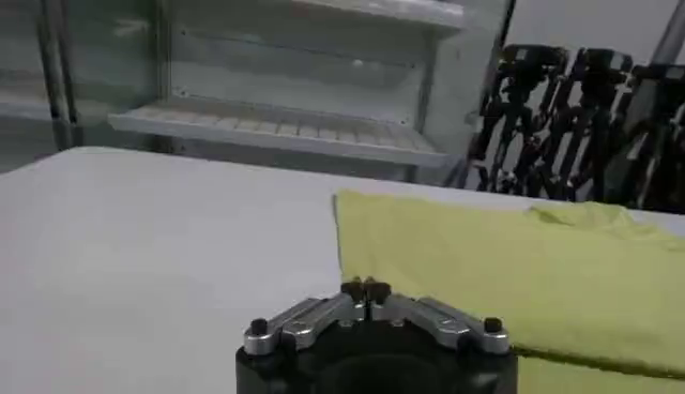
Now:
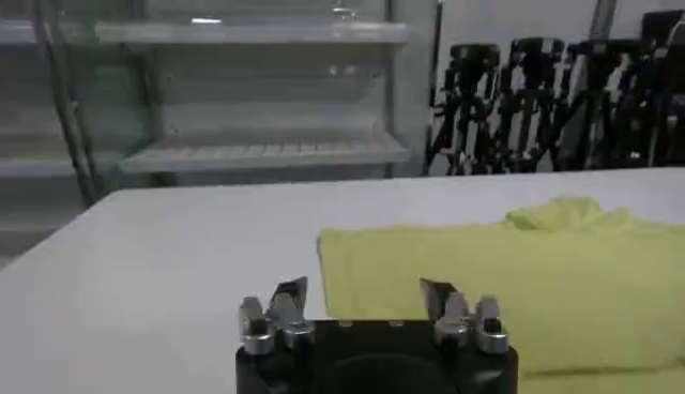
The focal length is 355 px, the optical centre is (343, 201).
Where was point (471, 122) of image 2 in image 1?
[518, 135]
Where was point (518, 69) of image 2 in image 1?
[578, 83]
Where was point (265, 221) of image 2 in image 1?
[271, 220]
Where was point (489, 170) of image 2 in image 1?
[525, 191]
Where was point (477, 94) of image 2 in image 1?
[528, 104]
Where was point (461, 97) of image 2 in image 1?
[508, 105]
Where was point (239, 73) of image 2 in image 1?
[262, 39]
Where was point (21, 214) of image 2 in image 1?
out of view
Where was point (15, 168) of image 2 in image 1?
out of view
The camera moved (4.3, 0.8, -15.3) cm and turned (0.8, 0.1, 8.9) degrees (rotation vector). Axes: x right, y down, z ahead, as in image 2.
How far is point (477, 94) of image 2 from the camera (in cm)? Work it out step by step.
Same point in image 1: (528, 104)
Lens distortion: small
Corrected for the turn = (528, 104) rotated by (-0.8, -0.1, -8.9) degrees = (510, 82)
Shift in x = 510 − 477 = 33 px
Pixels from centre = 510 − 343 = 167 px
Depth = (focal length × move right − pixels from centre × move ahead) ÷ shift = (355 × 4.3 − 167 × (-15.3)) ÷ 33 = (1526.5 − (-2555.1)) ÷ 33 = 4081.6 ÷ 33 = 123.7 cm
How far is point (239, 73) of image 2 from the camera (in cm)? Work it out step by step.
Same point in image 1: (262, 39)
Lens distortion: small
Corrected for the turn = (262, 39) rotated by (-0.8, -0.1, -8.9) degrees = (238, 59)
Shift in y = 59 − 73 = -14 px
Pixels from centre = 59 − 201 = -142 px
Depth = (focal length × move down − pixels from centre × move ahead) ÷ shift = (355 × 0.8 − (-142) × (-15.3)) ÷ (-14) = (284 − 2172.6) ÷ (-14) = -1888.6 ÷ (-14) = 134.9 cm
